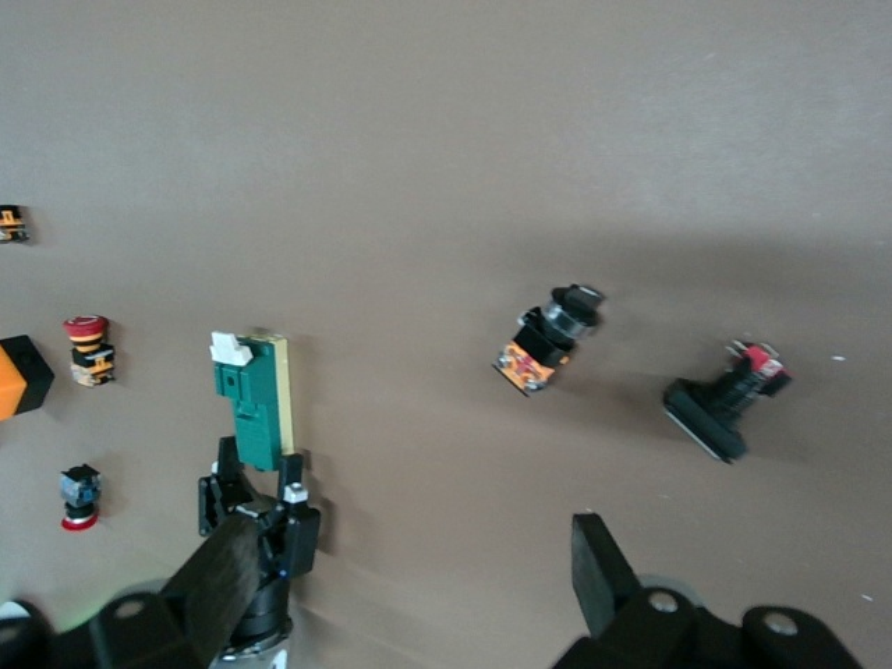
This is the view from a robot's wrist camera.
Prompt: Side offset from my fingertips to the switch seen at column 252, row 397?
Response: Something like 15.3 centimeters to the left.

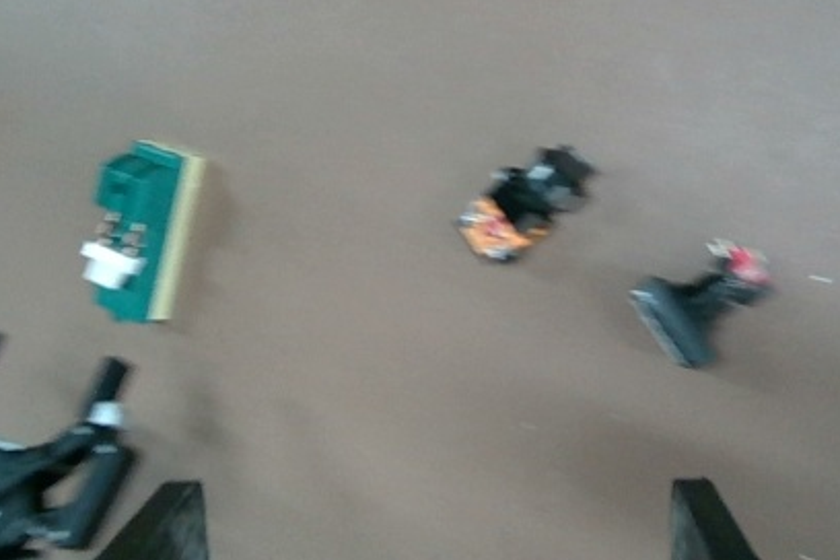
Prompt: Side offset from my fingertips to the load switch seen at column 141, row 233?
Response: Something like 21.9 centimeters to the left.

